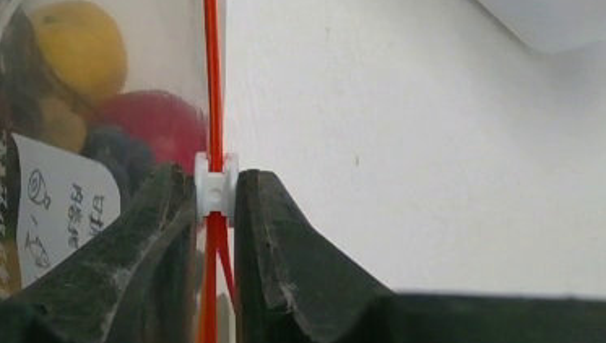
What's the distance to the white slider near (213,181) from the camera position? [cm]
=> 13.7
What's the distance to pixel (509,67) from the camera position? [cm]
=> 53.4
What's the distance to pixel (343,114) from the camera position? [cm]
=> 46.7
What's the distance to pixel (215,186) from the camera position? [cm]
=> 13.7
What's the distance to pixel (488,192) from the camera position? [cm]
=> 50.3
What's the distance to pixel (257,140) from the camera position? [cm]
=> 43.8
